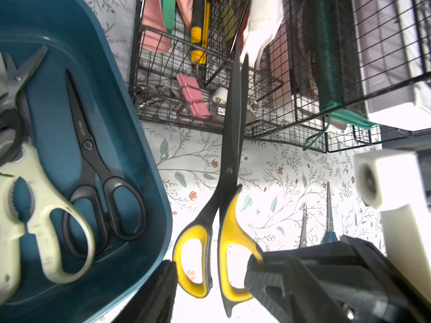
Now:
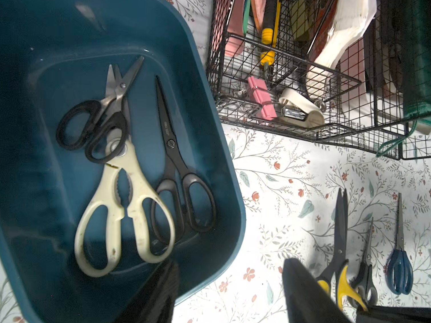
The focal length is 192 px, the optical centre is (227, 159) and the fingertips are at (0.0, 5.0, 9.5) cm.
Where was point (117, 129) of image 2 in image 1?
[10, 130]
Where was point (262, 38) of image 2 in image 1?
[191, 37]
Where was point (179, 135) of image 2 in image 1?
[99, 136]
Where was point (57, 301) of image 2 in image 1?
out of view
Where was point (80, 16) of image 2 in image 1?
out of view
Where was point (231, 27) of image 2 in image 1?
[150, 20]
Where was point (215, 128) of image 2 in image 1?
[133, 125]
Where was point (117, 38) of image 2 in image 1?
[8, 22]
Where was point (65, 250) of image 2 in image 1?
out of view
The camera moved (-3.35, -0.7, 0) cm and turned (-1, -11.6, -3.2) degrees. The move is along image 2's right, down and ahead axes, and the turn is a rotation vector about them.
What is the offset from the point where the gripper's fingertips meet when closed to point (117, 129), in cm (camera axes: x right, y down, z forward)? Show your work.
Same point in image 1: (10, 130)
Lens distortion: small
Corrected for the turn = (10, 130) rotated by (1, 11.6, 3.2) degrees = (84, 123)
Shift in x = 84 - 117 = -33 px
Pixels from centre = 84 - 227 = -143 px
Depth = (focal length * move right - pixels from centre * move ahead) / shift = (192 * (-3.35) - (-143) * 0) / (-33) = (-643.2 - 0) / (-33) = -643.2 / (-33) = 19.5 cm
Right of the camera ≈ -11.3 cm
Down from the camera ≈ -2.8 cm
Offset = (right, down, depth) - fingertips = (-11.3, -2.8, 19.5) - (0.0, 5.0, 9.5) = (-11.3, -7.8, 10.0) cm
Would the fingertips close on that exact spot? no
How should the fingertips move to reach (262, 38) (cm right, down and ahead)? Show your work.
Same point in image 1: (191, 37)
Lens distortion: small
Corrected for the turn = (191, 37) rotated by (1, 11.6, 3.2) degrees = (237, 33)
Shift in x = 237 - 262 = -25 px
Pixels from centre = 237 - 227 = 10 px
Depth = (focal length * move right - pixels from centre * move ahead) / shift = (192 * (-3.35) - 10 * 0) / (-25) = (-643.2 - 0) / (-25) = -643.2 / (-25) = 25.7 cm
Right of the camera ≈ 4.6 cm
Down from the camera ≈ -15.2 cm
Offset = (right, down, depth) - fingertips = (4.6, -15.2, 25.7) - (0.0, 5.0, 9.5) = (4.6, -20.2, 16.2) cm
Would the fingertips close on that exact spot? no
